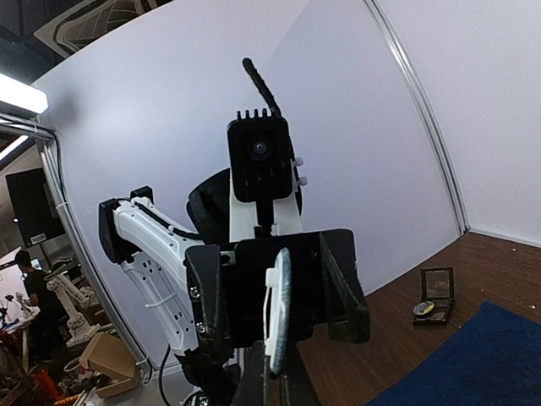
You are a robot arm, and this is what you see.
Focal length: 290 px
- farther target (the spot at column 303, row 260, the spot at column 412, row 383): the spot at column 412, row 383
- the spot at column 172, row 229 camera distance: 352 mm
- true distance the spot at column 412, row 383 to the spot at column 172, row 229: 420 mm
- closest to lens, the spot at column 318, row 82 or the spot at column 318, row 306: the spot at column 318, row 306
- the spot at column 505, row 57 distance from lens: 397 mm
